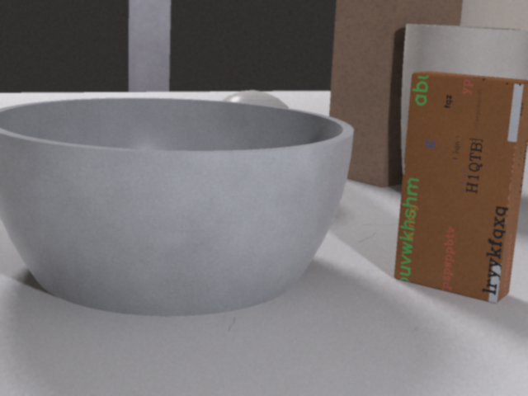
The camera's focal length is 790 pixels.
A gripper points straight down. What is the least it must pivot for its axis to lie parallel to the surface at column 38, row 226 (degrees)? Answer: 16°
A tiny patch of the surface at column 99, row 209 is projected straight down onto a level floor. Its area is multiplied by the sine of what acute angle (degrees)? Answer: 11°
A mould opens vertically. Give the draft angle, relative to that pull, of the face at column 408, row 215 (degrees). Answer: 0°
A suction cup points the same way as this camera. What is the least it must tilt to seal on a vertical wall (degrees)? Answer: 14°
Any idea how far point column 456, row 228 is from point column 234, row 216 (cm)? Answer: 11.1 cm
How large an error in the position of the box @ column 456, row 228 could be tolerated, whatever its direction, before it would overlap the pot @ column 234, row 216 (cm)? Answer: 2.4 cm
